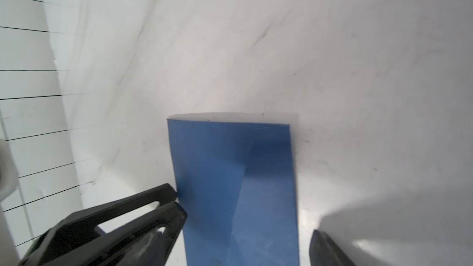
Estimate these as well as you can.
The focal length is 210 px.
Is the envelope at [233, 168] beyond where the jaws end up after a 2 cm advance along their pointing direction? (Y/N)
Answer:
Y
How far across, left or right, is the envelope from the jaws?
Answer:
left: 0.3 cm
Vertically, in the gripper's view, how far is the envelope from the jaws' center line?
Answer:
up: 0.8 cm
